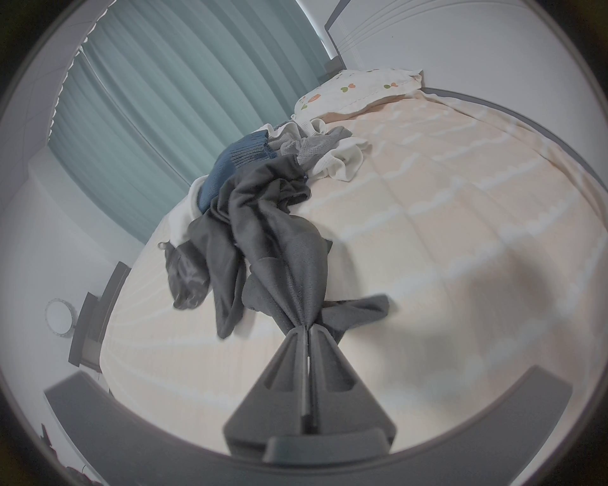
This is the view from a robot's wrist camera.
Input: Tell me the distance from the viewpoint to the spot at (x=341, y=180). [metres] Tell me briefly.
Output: Relative to the camera, the spot at (x=341, y=180) sits at a depth of 0.239 m.
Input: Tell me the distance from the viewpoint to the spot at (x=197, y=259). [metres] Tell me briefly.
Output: Relative to the camera, the spot at (x=197, y=259) sits at a depth of 0.246 m.
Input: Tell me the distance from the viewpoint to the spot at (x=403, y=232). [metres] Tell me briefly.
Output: Relative to the camera, the spot at (x=403, y=232) sits at a depth of 0.144 m.
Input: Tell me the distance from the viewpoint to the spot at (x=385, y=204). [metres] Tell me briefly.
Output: Relative to the camera, the spot at (x=385, y=204) sits at a depth of 0.173 m.
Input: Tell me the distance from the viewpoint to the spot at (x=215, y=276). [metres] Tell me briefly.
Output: Relative to the camera, the spot at (x=215, y=276) sits at a depth of 0.204 m.
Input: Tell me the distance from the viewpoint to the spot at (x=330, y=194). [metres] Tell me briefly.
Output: Relative to the camera, the spot at (x=330, y=194) sits at a depth of 0.233 m.
